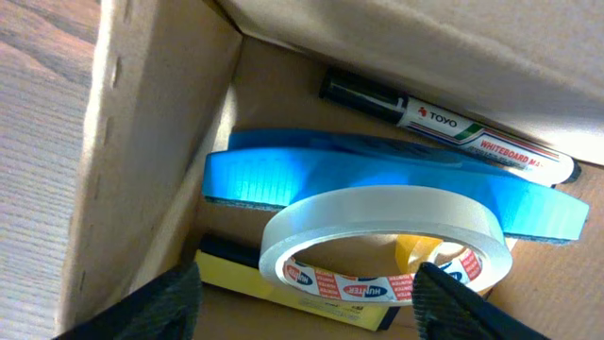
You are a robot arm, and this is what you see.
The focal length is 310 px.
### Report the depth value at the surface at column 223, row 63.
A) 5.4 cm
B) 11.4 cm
B

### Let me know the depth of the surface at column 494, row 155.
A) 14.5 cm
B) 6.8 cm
A

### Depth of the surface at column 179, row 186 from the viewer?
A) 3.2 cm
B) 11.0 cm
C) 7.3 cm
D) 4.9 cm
B

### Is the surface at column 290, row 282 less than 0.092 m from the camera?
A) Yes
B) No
B

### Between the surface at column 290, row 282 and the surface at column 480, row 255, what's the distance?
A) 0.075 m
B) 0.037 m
A

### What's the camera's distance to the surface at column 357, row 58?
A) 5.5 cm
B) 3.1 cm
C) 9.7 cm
C

